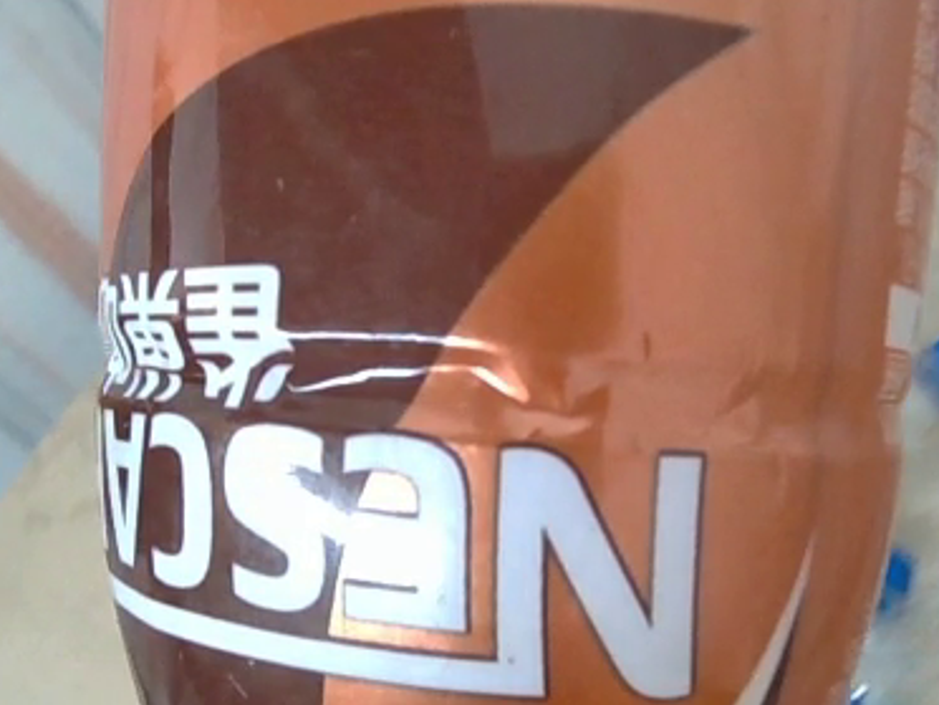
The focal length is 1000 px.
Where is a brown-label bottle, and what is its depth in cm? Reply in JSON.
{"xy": [521, 195], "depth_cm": 5.1}
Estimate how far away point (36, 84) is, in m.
0.634
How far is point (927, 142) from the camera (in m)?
0.062
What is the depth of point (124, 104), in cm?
6.2
